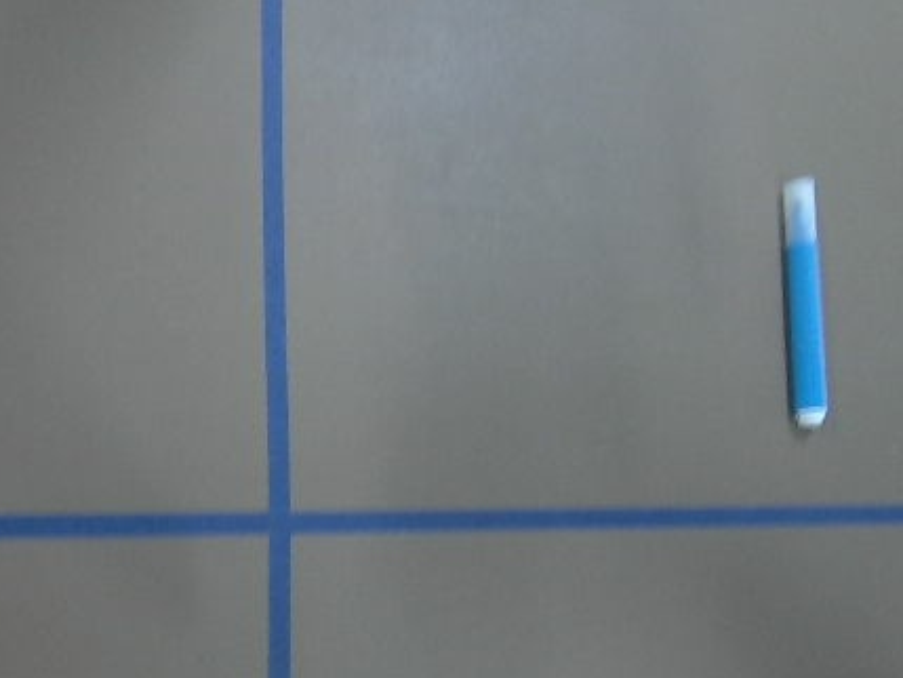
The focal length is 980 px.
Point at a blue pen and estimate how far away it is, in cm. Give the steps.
Position in the image: (809, 386)
Opposite edges: (796, 180), (811, 428)
Apparent span = √((811 - 796)² + (428 - 180)²) = 248 px
Real span ≈ 13.9 cm
Distance = focal length × real span / apparent span = 980 × 13.9 / 248 = 54.9 cm
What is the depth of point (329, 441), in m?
0.46
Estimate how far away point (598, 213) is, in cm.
51.7
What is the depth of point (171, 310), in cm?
45.4
